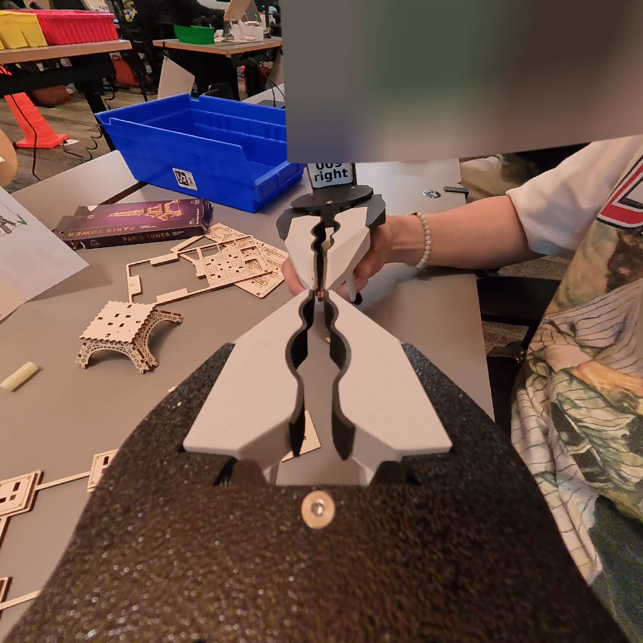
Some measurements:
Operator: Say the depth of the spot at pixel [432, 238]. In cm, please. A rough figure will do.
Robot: Somewhere near 33 cm.
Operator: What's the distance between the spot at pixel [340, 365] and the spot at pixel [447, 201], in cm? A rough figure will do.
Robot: 53 cm or so.
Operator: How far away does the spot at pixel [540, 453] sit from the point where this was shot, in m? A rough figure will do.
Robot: Close to 0.24 m.
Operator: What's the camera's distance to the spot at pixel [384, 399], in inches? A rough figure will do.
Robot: Somewhere near 3 in.
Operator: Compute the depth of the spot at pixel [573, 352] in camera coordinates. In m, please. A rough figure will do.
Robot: It's about 0.26 m away.
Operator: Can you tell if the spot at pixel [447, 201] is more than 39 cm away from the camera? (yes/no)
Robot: Yes.
